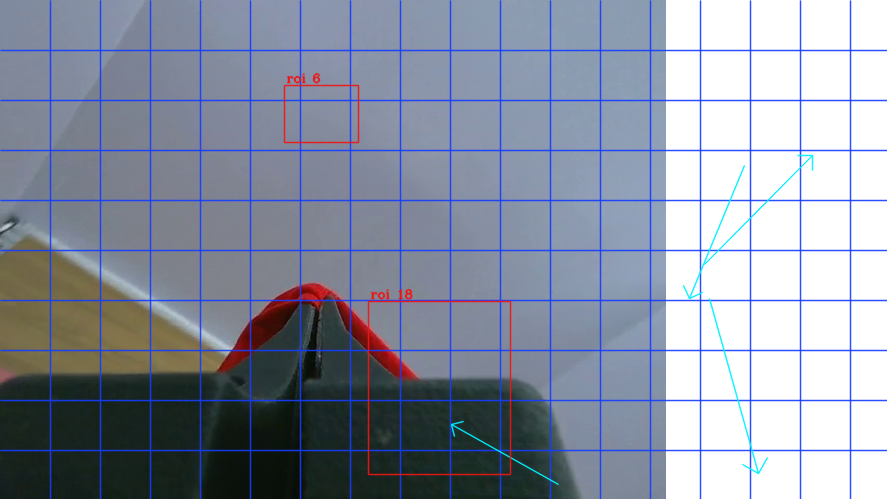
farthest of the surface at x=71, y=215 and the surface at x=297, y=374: the surface at x=71, y=215
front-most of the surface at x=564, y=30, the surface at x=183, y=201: the surface at x=564, y=30
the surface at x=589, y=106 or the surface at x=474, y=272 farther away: the surface at x=474, y=272
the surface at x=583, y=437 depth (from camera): 97.2 cm
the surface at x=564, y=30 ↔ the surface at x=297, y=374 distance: 78.3 cm
